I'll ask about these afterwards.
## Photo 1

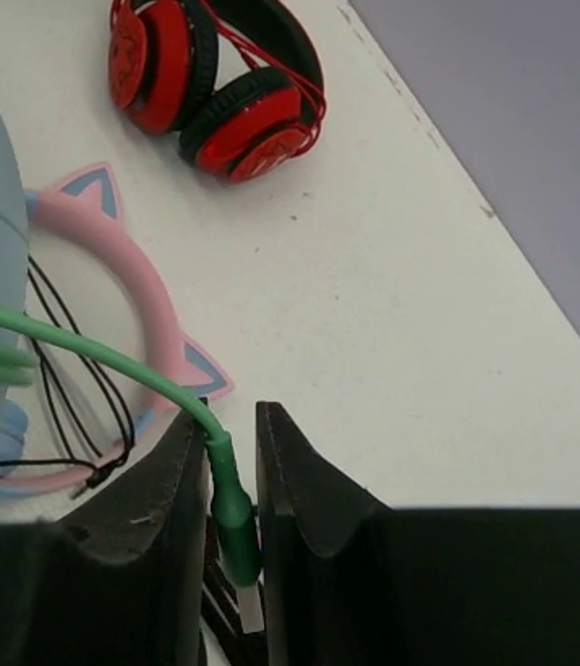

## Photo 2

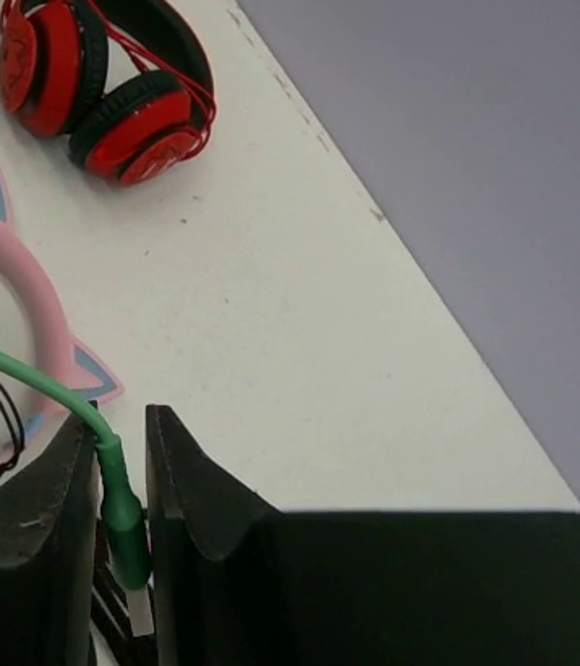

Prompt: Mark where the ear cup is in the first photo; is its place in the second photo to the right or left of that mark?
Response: Left.

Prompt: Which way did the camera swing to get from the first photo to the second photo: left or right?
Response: Right.

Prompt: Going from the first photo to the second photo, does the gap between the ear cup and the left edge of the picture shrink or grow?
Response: Shrink.

